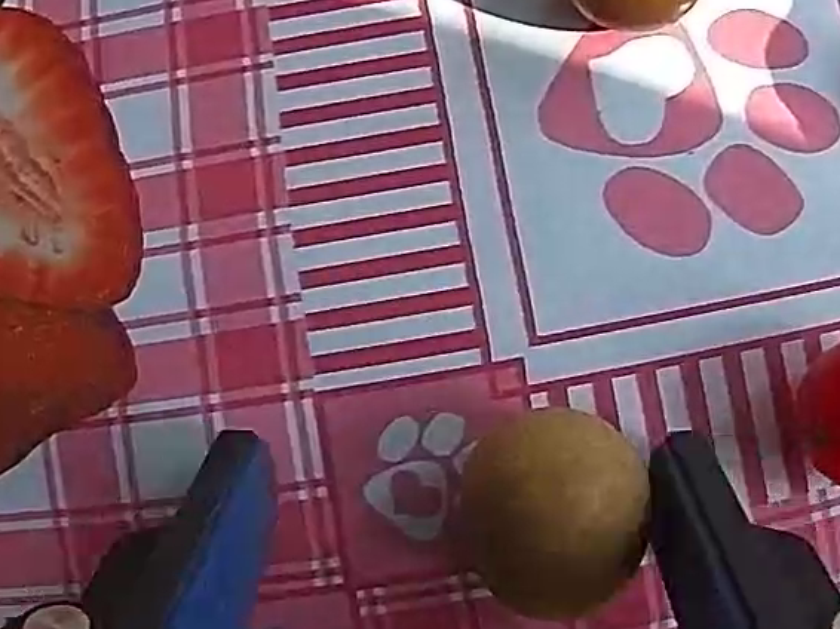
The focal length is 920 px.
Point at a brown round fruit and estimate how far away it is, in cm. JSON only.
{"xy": [551, 490], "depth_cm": 10.5}
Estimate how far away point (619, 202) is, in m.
0.138
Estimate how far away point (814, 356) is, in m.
0.132
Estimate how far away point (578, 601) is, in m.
0.107
